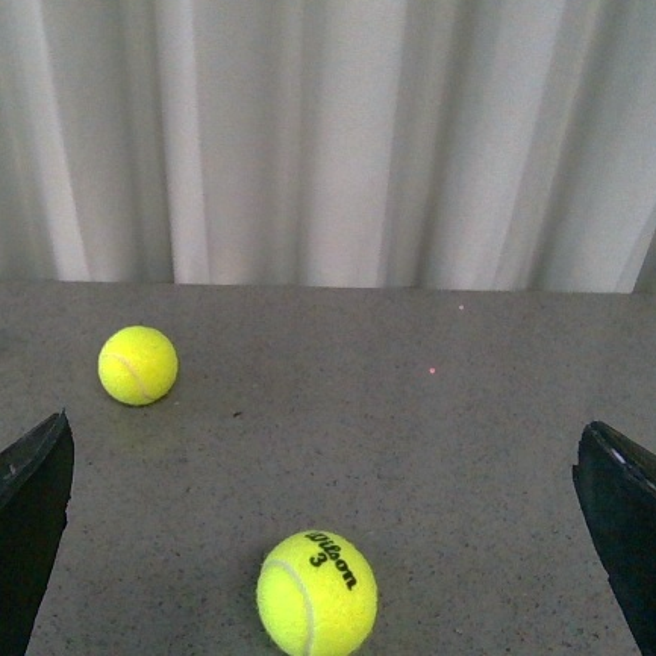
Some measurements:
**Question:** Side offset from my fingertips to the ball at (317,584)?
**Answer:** right by 1.8 centimetres

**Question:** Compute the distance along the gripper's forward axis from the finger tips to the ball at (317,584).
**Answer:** 11.8 centimetres

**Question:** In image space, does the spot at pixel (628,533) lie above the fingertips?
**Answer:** no

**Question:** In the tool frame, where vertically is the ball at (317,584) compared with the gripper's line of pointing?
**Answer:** down by 21.2 centimetres

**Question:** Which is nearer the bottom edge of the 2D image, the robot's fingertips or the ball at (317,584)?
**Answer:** the ball at (317,584)

